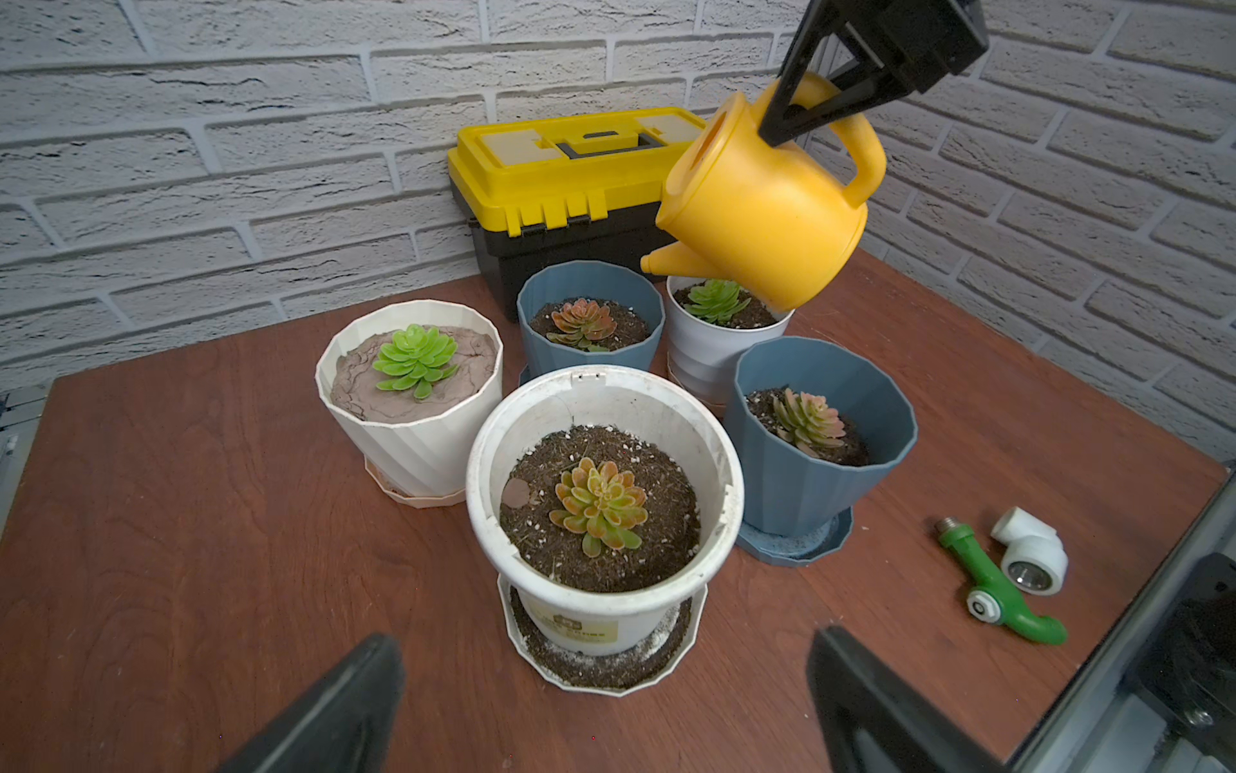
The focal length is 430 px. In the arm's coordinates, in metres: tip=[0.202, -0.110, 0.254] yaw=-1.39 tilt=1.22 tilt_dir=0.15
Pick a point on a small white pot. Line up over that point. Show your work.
Small white pot: pixel (709, 364)
Spot straight below the gripper: (576, 766)
Offset right in the image ≈ 0.120 m
Offset up in the image ≈ 0.295 m
Image right, in the arm's axes = (cos(yaw), sin(yaw)) = (cos(-1.39), sin(-1.39)) = (0.180, -0.984)
Image up, in the arm's axes = (-sin(yaw), cos(yaw)) = (0.984, 0.180)
Move = offset right * image right + offset up * image up = 0.120 * (0.180, -0.984) + 0.295 * (0.984, 0.180) = (0.312, -0.065) m
Goal = tip + move = (0.202, -0.110) + (0.312, -0.065) = (0.514, -0.175) m
Length of the move = sqrt(0.312^2 + (-0.065)^2) = 0.319 m
Lined up to begin with (within 0.02 m)? 0.319 >= 0.02, so no
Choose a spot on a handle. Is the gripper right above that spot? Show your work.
Handle: pixel (862, 153)
Spot straight below the gripper: (576, 766)
Offset right in the image ≈ 0.158 m
Offset up in the image ≈ 0.259 m
Image right, in the arm's axes = (cos(yaw), sin(yaw)) = (cos(-1.39), sin(-1.39)) = (0.180, -0.984)
Image up, in the arm's axes = (-sin(yaw), cos(yaw)) = (0.984, 0.180)
Move = offset right * image right + offset up * image up = 0.158 * (0.180, -0.984) + 0.259 * (0.984, 0.180) = (0.283, -0.109) m
Goal = tip + move = (0.202, -0.110) + (0.283, -0.109) = (0.485, -0.219) m
Length of the move = sqrt(0.283^2 + (-0.109)^2) = 0.303 m
Lined up (within 0.02 m)? 0.303 >= 0.02, so no
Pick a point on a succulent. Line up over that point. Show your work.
Succulent: pixel (716, 302)
Spot straight below the gripper: (576, 766)
Offset right in the image ≈ 0.126 m
Offset up in the image ≈ 0.345 m
Image right, in the arm's axes = (cos(yaw), sin(yaw)) = (cos(-1.39), sin(-1.39)) = (0.180, -0.984)
Image up, in the arm's axes = (-sin(yaw), cos(yaw)) = (0.984, 0.180)
Move = offset right * image right + offset up * image up = 0.126 * (0.180, -0.984) + 0.345 * (0.984, 0.180) = (0.362, -0.062) m
Goal = tip + move = (0.202, -0.110) + (0.362, -0.062) = (0.564, -0.172) m
Length of the move = sqrt(0.362^2 + (-0.062)^2) = 0.367 m
Lined up to begin with (within 0.02 m)? 0.367 >= 0.02, so no
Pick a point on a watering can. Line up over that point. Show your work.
Watering can: pixel (763, 213)
Spot straight below the gripper: (576, 766)
Offset right in the image ≈ 0.102 m
Offset up in the image ≈ 0.244 m
Image right, in the arm's axes = (cos(yaw), sin(yaw)) = (cos(-1.39), sin(-1.39)) = (0.180, -0.984)
Image up, in the arm's axes = (-sin(yaw), cos(yaw)) = (0.984, 0.180)
Move = offset right * image right + offset up * image up = 0.102 * (0.180, -0.984) + 0.244 * (0.984, 0.180) = (0.258, -0.056) m
Goal = tip + move = (0.202, -0.110) + (0.258, -0.056) = (0.460, -0.166) m
Length of the move = sqrt(0.258^2 + (-0.056)^2) = 0.264 m
Lined up to begin with (within 0.02 m)? 0.264 >= 0.02, so no
